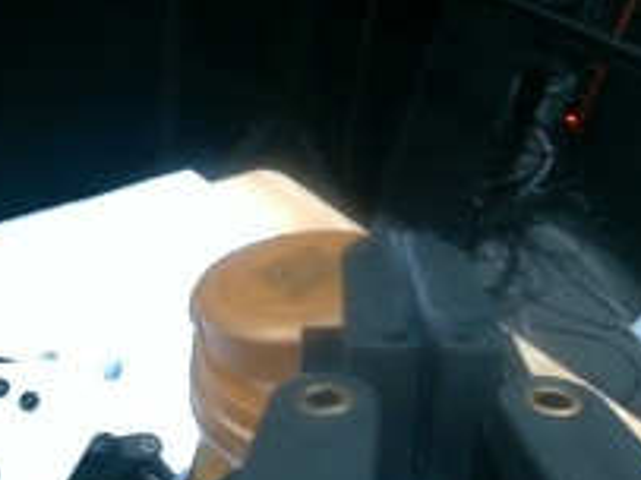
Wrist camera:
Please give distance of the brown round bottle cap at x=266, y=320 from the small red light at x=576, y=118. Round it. 1.9 m
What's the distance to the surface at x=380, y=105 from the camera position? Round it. 1.4 m
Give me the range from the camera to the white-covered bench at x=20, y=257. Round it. 0.5 m
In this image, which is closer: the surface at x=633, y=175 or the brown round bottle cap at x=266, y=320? the brown round bottle cap at x=266, y=320
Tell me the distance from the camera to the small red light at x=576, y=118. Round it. 1.9 m
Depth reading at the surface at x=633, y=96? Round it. 1.7 m
